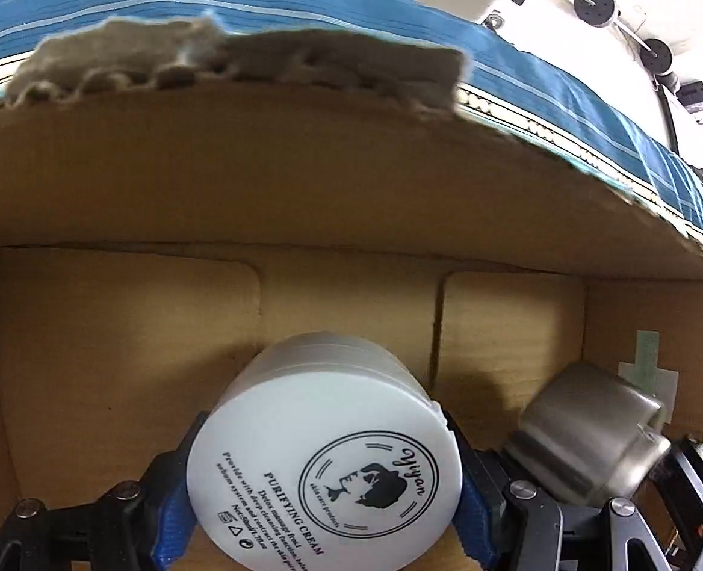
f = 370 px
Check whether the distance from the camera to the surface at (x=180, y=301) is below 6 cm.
Nope
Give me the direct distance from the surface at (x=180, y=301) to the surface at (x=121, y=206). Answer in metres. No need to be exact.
0.06
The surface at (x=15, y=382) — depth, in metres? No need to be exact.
0.11
